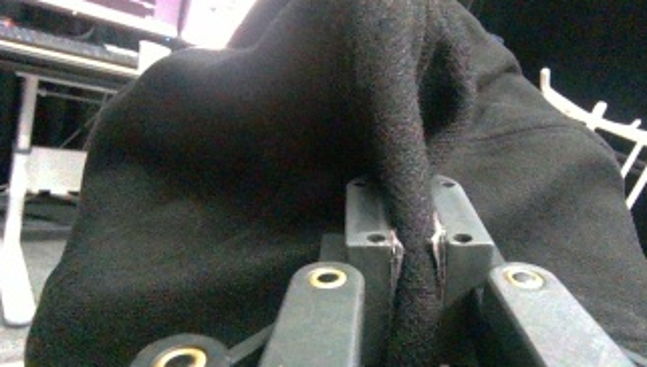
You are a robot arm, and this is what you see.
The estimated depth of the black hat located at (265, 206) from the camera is 135 millimetres.
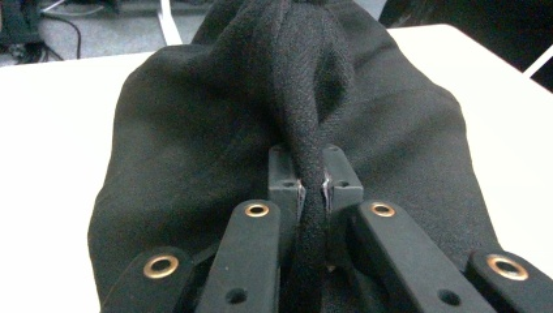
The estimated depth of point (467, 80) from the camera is 480 millimetres.
